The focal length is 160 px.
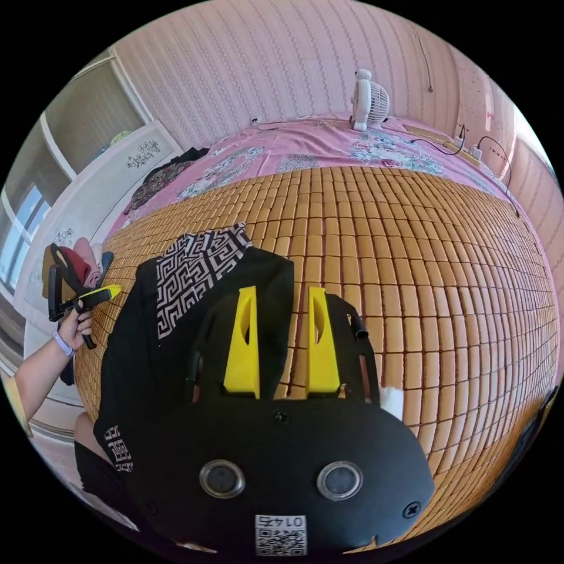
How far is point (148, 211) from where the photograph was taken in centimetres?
52.9

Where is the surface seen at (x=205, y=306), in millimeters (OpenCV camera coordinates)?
(-104, 25, 205)

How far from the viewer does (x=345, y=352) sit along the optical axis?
7.0 cm

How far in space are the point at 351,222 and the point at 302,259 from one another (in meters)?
0.097

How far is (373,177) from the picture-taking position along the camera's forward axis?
265mm

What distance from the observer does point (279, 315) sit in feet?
0.573

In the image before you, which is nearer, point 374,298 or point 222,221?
point 374,298

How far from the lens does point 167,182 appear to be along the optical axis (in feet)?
2.082

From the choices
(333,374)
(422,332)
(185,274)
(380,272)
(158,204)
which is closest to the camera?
(333,374)

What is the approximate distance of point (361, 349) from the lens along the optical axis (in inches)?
2.79

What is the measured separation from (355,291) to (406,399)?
0.127m

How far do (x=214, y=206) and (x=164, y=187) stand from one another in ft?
2.088

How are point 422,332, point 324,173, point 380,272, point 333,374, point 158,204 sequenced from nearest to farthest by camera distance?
1. point 333,374
2. point 422,332
3. point 380,272
4. point 324,173
5. point 158,204

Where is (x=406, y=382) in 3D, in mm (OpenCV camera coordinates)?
(119, 91, 117)

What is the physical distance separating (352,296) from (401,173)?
34.0 cm

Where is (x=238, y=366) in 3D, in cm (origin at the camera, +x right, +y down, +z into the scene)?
(-1.9, 3.4, 6.5)

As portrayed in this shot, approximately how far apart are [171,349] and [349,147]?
63.5cm

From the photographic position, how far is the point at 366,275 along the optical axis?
179 millimetres

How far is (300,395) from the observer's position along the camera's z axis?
0.140 metres

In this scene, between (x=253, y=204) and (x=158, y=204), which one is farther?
(x=158, y=204)

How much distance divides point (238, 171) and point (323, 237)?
40.7 centimetres

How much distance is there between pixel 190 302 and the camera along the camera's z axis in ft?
0.702

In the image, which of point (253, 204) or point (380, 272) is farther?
point (253, 204)
